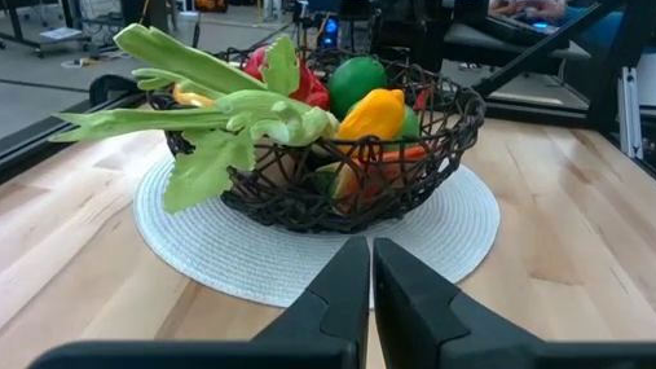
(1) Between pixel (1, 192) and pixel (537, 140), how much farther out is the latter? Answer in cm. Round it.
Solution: 24
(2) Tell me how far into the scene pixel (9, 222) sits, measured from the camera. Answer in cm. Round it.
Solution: 38
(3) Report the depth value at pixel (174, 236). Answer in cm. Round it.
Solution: 38
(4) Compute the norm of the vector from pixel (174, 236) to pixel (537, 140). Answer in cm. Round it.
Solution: 57
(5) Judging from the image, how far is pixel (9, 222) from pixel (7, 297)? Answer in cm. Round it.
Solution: 10
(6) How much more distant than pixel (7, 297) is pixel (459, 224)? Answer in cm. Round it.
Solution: 12
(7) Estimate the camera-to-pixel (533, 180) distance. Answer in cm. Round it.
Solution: 54
